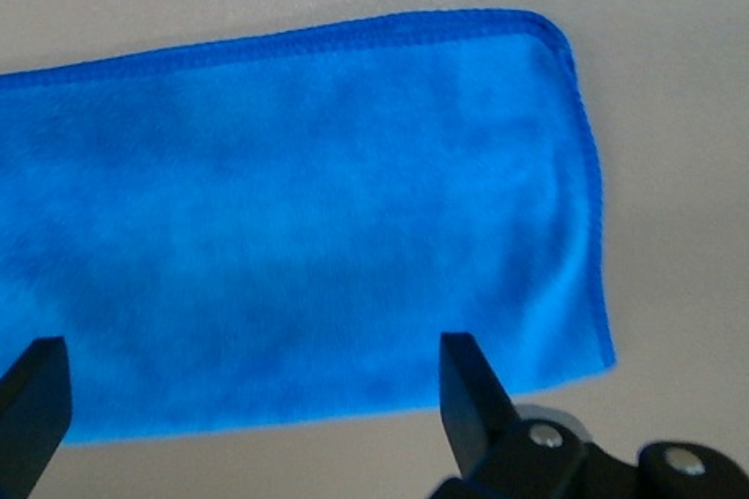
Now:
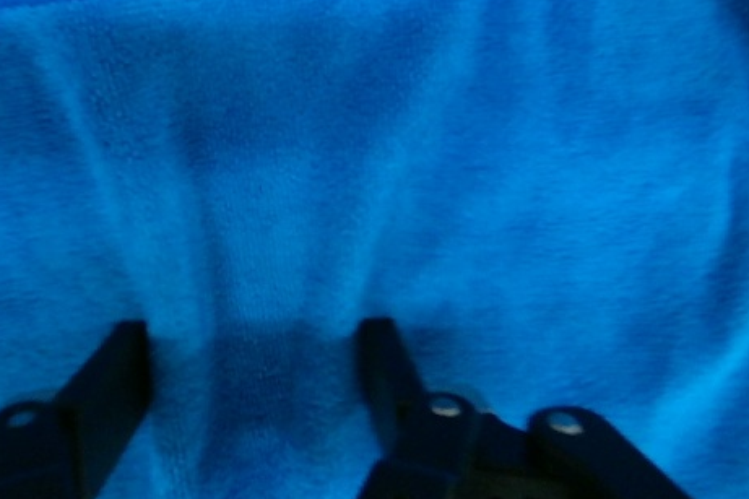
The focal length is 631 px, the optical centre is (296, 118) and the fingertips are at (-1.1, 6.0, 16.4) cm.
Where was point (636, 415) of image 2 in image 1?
[513, 314]
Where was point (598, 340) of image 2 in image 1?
[491, 269]
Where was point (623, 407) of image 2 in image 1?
[506, 309]
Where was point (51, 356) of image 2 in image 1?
[97, 293]
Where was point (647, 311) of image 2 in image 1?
[517, 248]
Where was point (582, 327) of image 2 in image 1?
[481, 262]
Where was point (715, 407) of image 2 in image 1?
[561, 304]
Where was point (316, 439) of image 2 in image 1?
[301, 337]
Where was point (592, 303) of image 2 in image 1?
[485, 246]
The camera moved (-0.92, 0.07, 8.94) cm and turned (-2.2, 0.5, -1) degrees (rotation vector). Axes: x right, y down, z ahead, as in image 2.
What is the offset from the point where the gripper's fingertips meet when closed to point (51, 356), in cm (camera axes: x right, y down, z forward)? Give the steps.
Same point in image 1: (97, 293)
Lens distortion: small
With the camera's turn undone = (97, 293) rotated by (2.2, -0.5, 1) degrees = (90, 264)
Parallax in y = 264 - 356 = -92 px
Pixels from centre = 264 - 118 = 146 px
Depth = (focal length * move down - pixels from centre * move ahead) / parallax = (631 * 0.07 - 146 * 8.94) / (-92) = (44.17 - 1305.24) / (-92) = -1261.07 / (-92) = 13.7 cm
Right of the camera = (x - centre x) * depth / focal length = (51 - 296) * 13.7 / 631 = -5.3 cm
Down from the camera = (y - centre y) * depth / focal length = (356 - 118) * 13.7 / 631 = 5.2 cm
Offset = (right, down, depth) - fingertips = (-5.3, 5.2, 13.7) - (-1.1, 6.0, 16.4) = (-4.2, -0.8, -2.7) cm
Would closing now pinch that exact spot? maybe
